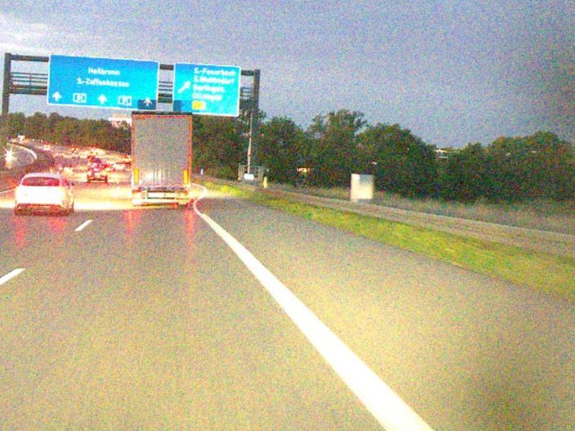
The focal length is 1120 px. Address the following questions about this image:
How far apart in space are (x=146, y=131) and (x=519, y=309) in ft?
110

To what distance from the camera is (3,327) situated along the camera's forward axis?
36.8 ft

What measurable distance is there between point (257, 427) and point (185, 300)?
7.02m

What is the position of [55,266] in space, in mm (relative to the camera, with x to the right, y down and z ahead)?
(-3891, 816, 18676)

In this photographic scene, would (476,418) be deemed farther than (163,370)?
No

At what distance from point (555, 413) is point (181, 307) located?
6234mm

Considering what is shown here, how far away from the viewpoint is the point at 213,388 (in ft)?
26.7

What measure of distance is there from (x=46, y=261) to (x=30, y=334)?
28.7ft

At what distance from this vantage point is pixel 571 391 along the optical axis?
326 inches

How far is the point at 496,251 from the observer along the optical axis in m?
19.8

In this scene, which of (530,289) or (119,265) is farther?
(119,265)

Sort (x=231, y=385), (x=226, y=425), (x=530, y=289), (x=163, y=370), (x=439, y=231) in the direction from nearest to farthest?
1. (x=226, y=425)
2. (x=231, y=385)
3. (x=163, y=370)
4. (x=530, y=289)
5. (x=439, y=231)

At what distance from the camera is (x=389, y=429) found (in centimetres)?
699

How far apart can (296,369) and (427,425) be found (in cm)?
213

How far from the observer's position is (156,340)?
10426mm

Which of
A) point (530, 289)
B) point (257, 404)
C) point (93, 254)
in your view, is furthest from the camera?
point (93, 254)

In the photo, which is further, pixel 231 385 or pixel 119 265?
pixel 119 265

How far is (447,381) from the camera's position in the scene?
865 centimetres

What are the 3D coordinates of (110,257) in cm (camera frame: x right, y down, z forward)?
(-327, 75, 2061)

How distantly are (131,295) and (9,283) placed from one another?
2.45 metres

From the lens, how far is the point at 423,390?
8.23m

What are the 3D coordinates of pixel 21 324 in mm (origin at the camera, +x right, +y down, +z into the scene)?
(-2716, 1070, 11389)

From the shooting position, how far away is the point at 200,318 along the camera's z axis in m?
12.1
